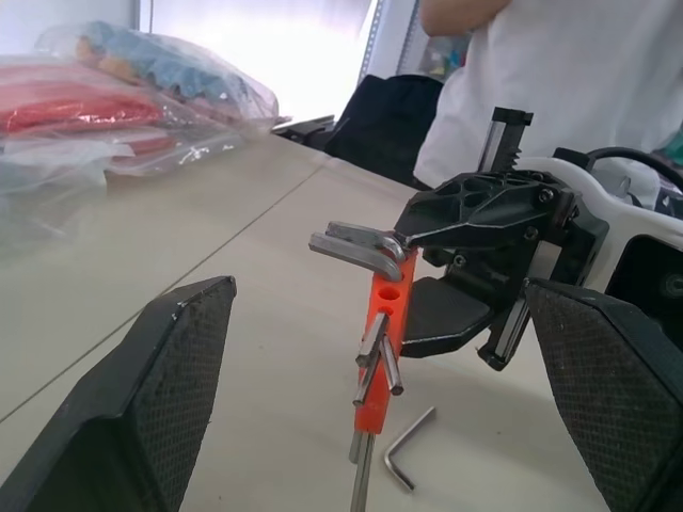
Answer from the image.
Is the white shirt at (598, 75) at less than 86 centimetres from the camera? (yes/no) yes
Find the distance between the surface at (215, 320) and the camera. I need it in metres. 0.087 metres
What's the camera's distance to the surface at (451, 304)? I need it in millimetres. 150 millimetres
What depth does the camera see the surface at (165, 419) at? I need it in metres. 0.064 metres
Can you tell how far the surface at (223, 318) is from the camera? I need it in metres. 0.092 metres
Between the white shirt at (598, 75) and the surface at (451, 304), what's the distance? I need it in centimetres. 64.1 centimetres
